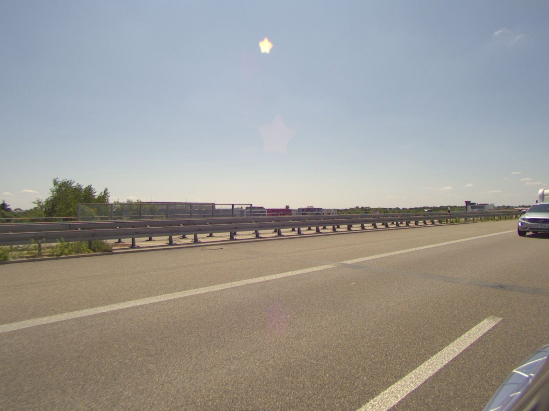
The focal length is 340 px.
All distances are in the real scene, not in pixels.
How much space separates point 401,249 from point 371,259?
8.40 feet

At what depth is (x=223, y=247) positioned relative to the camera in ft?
36.5

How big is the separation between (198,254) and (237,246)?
2167 millimetres

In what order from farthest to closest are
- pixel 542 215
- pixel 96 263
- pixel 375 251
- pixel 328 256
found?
pixel 542 215 → pixel 375 251 → pixel 328 256 → pixel 96 263

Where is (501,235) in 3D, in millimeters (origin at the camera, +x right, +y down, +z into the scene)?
(10239, 1311, 16230)

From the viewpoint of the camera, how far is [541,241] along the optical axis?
13965 mm

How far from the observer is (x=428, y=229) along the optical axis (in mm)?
19154

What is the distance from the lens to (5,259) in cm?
795

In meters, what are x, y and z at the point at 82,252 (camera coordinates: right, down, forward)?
(-5.42, 1.28, 9.29)

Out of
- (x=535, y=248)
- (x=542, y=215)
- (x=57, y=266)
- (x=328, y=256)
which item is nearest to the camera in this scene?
(x=57, y=266)

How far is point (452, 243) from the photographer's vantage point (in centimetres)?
1306

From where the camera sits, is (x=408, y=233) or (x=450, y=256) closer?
(x=450, y=256)

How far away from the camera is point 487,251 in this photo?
1082 centimetres

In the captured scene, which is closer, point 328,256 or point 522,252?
point 328,256

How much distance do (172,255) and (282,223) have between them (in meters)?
6.71

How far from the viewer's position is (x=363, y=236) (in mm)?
15282

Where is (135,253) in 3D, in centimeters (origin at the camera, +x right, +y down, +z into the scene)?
(-401, 135, 958)

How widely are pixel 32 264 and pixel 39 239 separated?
1.37m

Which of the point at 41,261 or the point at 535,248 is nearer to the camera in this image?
the point at 41,261

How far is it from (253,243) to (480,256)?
687 cm

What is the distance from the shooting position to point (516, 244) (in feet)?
42.3

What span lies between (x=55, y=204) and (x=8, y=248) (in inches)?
2726

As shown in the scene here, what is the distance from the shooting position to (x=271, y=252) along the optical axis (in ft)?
33.4
